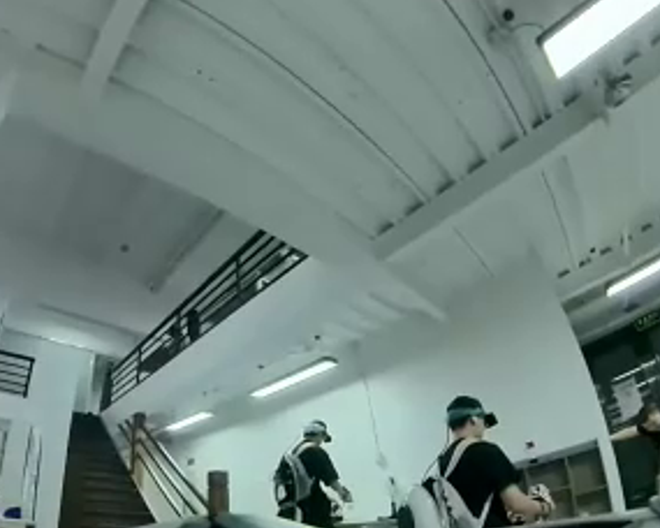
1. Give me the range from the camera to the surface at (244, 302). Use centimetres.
332.8cm
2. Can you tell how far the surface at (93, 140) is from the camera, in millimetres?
1308mm
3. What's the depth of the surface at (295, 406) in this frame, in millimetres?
3897mm
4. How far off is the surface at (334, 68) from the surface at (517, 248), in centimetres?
222.5cm
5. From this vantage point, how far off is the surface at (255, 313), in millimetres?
3172mm
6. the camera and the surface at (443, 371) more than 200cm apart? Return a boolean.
true
